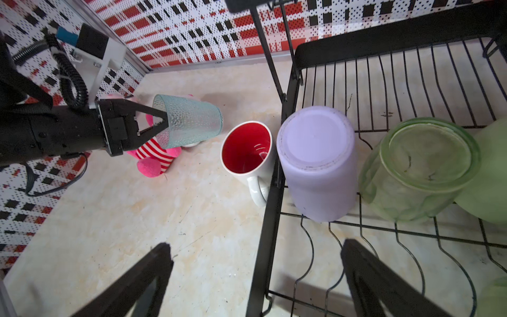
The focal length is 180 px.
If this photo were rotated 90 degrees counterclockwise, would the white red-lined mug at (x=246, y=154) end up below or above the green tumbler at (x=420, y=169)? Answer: below
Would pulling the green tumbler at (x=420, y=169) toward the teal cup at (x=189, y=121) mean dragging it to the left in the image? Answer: yes
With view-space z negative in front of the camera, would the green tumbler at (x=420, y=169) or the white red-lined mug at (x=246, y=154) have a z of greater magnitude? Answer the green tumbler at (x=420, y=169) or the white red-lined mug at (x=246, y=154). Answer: the white red-lined mug
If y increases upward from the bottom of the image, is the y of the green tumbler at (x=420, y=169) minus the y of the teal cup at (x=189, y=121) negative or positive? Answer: negative
